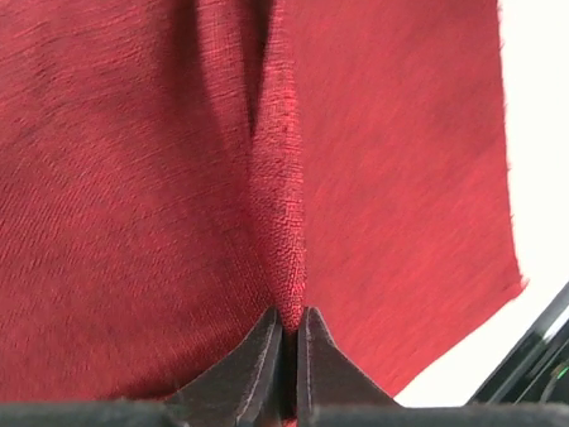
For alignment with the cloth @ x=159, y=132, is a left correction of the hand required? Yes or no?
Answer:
Yes
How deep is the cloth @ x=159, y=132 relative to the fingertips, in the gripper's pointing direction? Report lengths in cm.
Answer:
Roughly 4.9 cm ahead of the tips.
